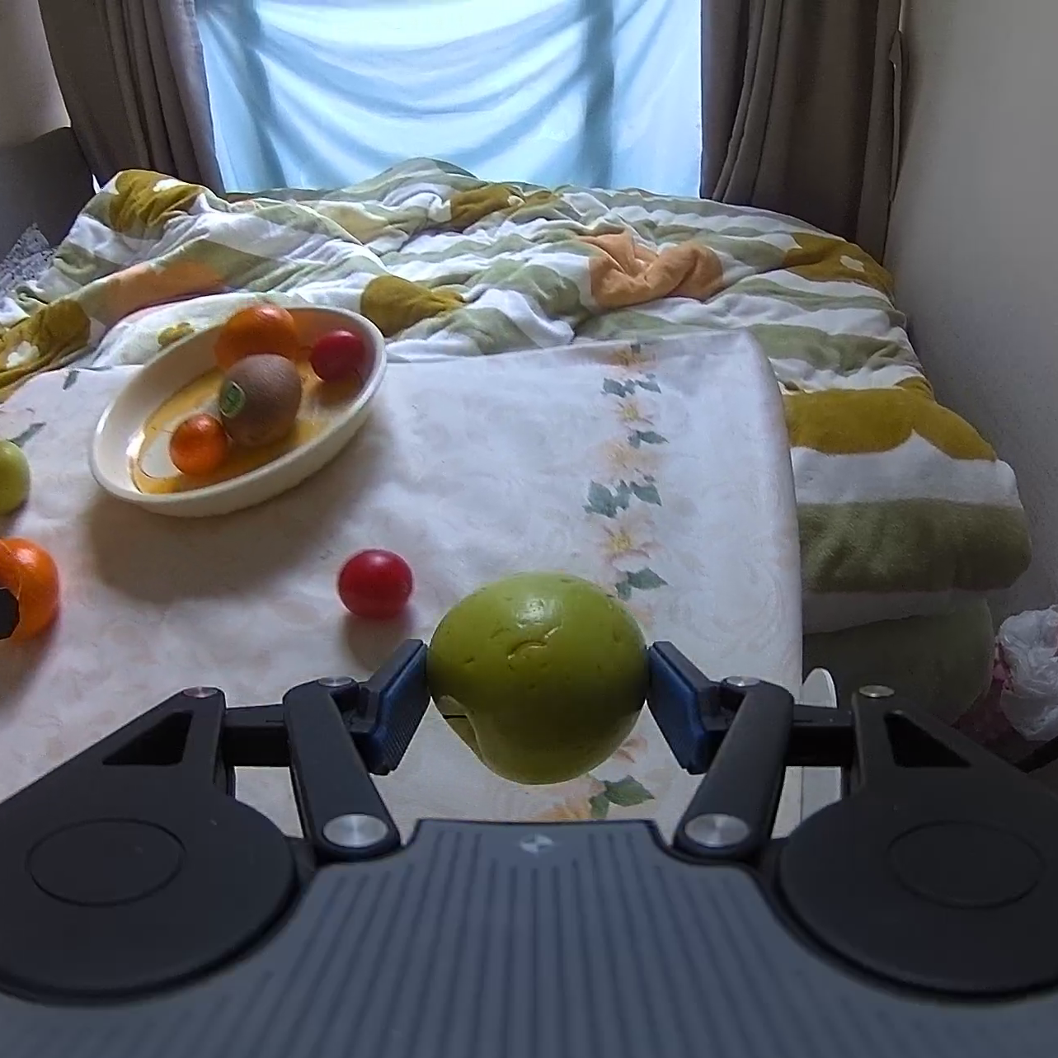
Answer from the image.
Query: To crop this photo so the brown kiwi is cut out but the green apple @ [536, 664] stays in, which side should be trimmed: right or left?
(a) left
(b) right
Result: a
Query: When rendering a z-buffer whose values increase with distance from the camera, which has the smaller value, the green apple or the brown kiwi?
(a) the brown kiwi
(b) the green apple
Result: b
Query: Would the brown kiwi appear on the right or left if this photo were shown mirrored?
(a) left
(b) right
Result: b
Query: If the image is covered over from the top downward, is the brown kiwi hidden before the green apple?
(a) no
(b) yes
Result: b
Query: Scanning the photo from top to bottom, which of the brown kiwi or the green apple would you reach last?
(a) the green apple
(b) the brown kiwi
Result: a
